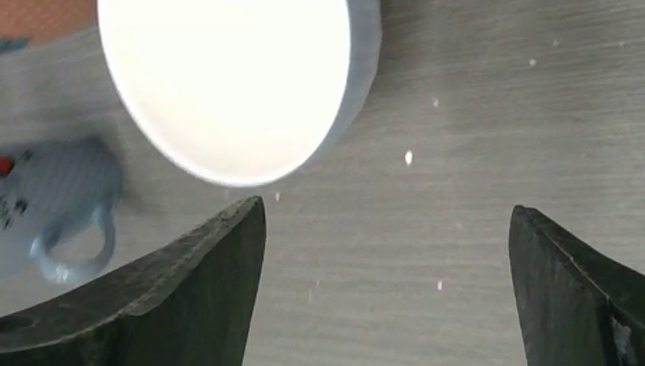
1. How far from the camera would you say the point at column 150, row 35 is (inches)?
approximately 10 inches
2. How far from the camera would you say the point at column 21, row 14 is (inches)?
approximately 11 inches
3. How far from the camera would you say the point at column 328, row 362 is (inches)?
approximately 13 inches
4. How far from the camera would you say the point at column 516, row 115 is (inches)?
approximately 9 inches
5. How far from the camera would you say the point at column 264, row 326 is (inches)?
approximately 14 inches
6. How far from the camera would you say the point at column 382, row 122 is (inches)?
approximately 11 inches
